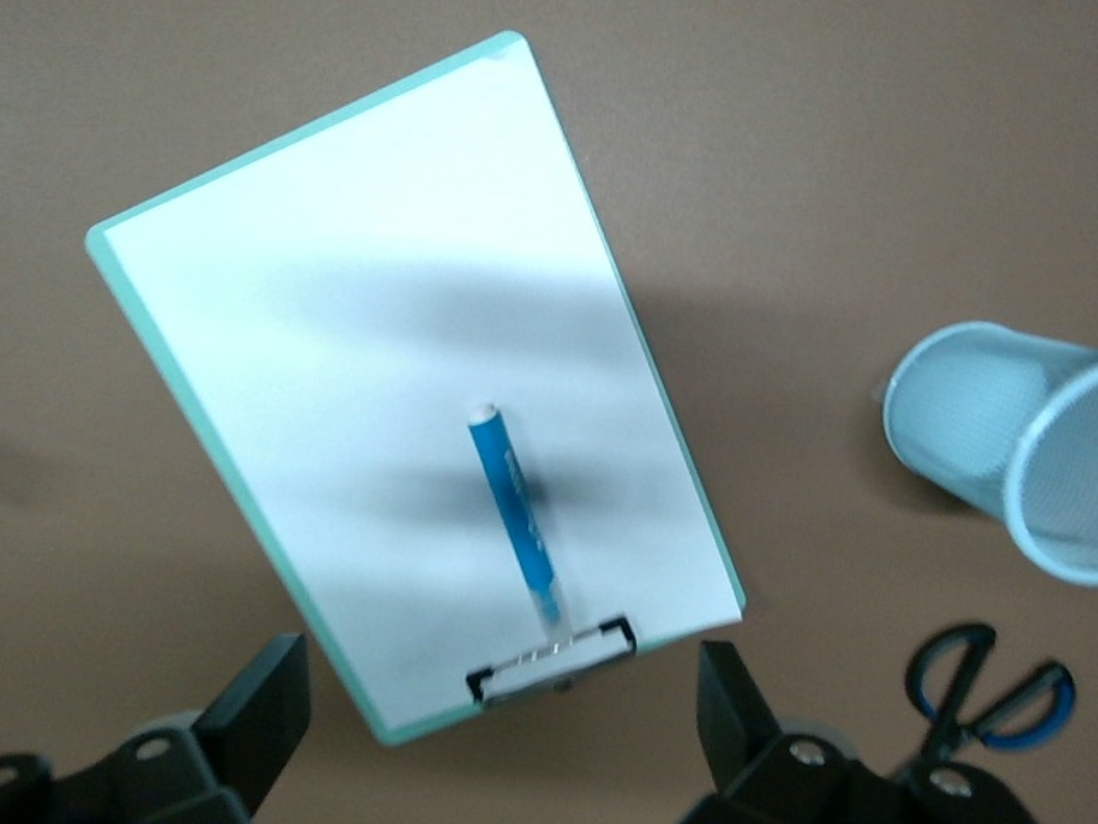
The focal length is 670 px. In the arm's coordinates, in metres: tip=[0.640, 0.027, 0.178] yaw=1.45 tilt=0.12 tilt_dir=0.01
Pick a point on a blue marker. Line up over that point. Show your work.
Blue marker: pixel (486, 424)
Where the gripper would land: (522, 453)
Error right in the image ≈ -0.016 m
Error up in the image ≈ 0.018 m
Image right, in the arm's axes = (cos(yaw), sin(yaw)) = (cos(1.45), sin(1.45)) = (0.121, 0.993)
Image up, in the arm's axes = (-sin(yaw), cos(yaw)) = (-0.993, 0.121)
Move = error right × image right + error up × image up = -0.016 × (0.121, 0.993) + 0.018 × (-0.993, 0.121) = (-0.020, -0.014) m
Target = tip + move = (0.640, 0.027) + (-0.020, -0.014) = (0.620, 0.013) m
Distance to move = √((-0.020)² + (-0.014)²) = 0.024 m
Lined up before the move (within 0.02 m)? 0.024 ≥ 0.02, so no
